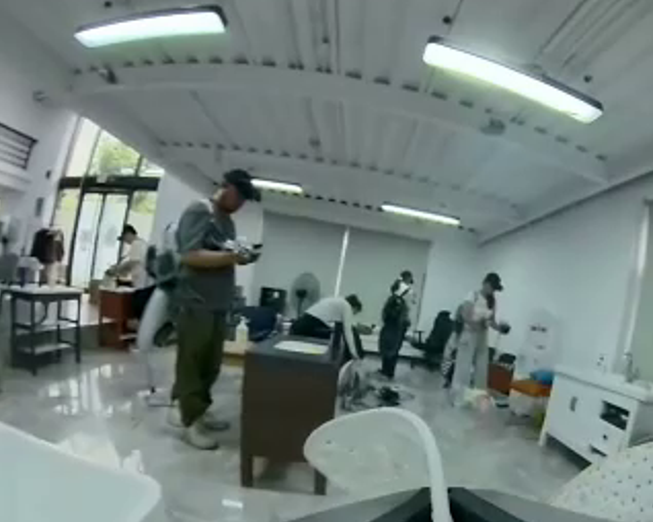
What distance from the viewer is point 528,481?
1515 millimetres

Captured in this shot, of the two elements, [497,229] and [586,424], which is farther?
[497,229]

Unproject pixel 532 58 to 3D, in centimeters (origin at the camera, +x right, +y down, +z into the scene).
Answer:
(124.9, -148.8, 172.6)

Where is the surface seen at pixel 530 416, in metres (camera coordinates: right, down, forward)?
(2.296, 1.779, 2.766)

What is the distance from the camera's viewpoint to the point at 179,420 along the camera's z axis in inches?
85.03

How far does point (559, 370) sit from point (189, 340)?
2875 mm

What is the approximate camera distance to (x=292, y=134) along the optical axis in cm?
408.2

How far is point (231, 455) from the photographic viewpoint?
6.187 feet

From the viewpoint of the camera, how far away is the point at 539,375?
2419 mm

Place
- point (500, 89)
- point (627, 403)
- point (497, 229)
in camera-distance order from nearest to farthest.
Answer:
point (627, 403), point (500, 89), point (497, 229)

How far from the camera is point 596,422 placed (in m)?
1.489

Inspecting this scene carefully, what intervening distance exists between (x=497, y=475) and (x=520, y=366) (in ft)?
6.185

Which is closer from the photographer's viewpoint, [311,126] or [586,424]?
[586,424]

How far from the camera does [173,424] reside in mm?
2185

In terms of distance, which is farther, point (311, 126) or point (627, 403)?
point (311, 126)

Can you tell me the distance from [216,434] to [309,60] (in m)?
2.989

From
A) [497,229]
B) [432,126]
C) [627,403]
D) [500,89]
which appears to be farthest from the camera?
[497,229]

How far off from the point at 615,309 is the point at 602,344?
375mm

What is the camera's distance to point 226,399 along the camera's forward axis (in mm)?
2861

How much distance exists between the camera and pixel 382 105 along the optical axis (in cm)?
262.5

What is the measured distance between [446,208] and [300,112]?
8.120ft

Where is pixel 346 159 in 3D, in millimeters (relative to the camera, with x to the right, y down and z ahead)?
(225, -1407, 4454)

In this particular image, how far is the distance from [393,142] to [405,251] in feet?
6.958
